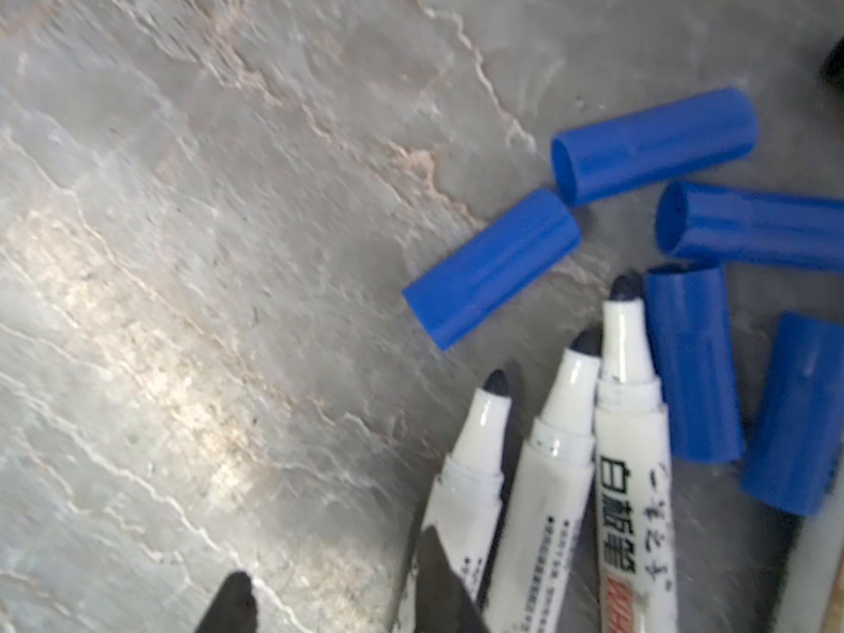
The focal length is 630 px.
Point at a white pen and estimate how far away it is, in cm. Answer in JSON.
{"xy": [837, 559], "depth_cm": 11.6}
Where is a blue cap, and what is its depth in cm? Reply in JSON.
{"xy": [676, 138], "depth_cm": 11.6}
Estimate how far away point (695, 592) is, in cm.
13.1
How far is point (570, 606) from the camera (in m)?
0.13
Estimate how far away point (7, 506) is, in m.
0.14
